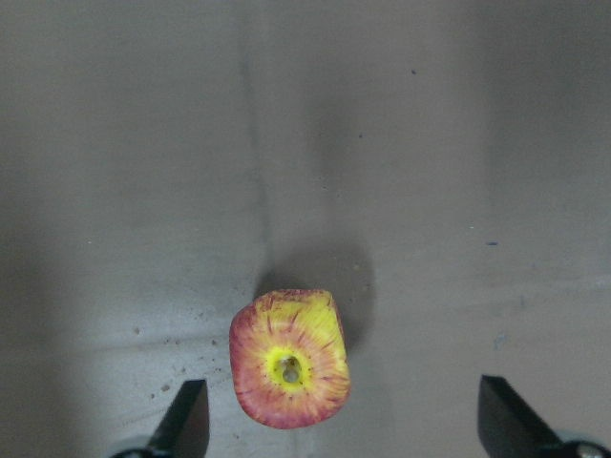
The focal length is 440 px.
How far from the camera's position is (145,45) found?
0.257 metres

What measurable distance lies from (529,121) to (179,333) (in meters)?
0.247

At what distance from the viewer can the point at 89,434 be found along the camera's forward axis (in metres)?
0.278

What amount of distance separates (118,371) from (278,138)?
174mm

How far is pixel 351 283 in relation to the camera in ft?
0.887

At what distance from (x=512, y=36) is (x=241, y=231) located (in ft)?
0.643

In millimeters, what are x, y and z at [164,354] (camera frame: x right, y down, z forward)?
(-88, 77, 274)

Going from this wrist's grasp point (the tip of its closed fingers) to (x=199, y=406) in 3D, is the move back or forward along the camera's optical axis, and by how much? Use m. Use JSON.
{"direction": "back", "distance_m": 0.026}

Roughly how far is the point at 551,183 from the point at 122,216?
25.8 centimetres

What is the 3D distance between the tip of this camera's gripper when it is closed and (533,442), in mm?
68

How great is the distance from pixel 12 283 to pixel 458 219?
27.4 cm

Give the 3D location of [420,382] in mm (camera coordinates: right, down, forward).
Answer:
(71, 95, 276)

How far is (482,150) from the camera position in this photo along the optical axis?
264 millimetres

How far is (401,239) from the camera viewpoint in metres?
0.268

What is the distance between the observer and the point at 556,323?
27.4 centimetres

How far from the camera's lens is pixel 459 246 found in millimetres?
269

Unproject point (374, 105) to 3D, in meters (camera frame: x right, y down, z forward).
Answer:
(0.040, -0.074, 0.261)

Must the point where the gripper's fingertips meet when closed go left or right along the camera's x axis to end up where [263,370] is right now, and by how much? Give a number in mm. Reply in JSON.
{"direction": "left", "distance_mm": 33}

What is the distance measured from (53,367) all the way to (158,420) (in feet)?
0.239

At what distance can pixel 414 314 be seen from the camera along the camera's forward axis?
27.2cm

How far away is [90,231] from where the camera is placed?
267mm

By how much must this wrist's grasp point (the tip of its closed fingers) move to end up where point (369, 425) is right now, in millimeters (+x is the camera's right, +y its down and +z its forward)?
(27, 65, 118)
